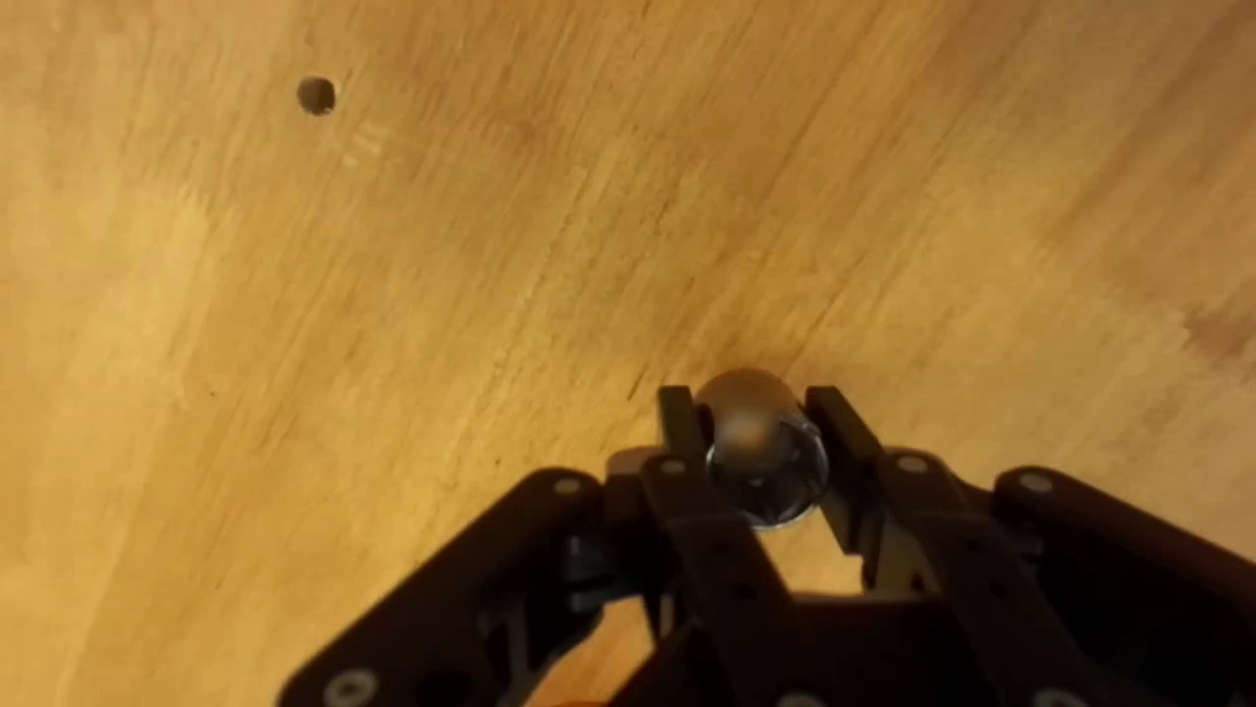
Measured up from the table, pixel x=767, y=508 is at 49 mm.
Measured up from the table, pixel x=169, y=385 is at 0 mm.
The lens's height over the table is 187 mm.
